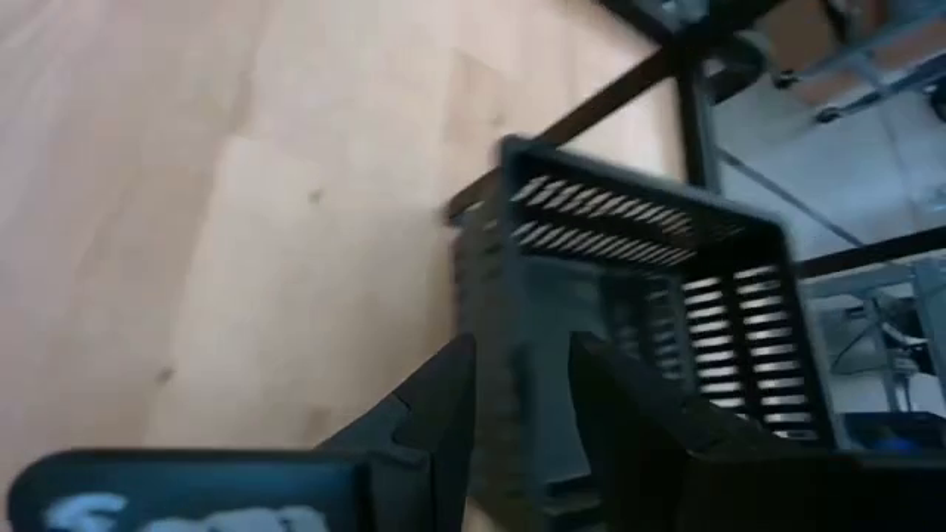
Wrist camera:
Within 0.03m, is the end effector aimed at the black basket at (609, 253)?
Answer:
No
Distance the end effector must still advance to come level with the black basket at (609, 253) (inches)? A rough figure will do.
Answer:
Roughly 6in
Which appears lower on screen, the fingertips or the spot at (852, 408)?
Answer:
The spot at (852, 408)
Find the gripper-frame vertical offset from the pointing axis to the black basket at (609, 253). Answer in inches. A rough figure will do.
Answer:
1in down
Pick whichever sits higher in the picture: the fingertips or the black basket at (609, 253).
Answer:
The black basket at (609, 253)
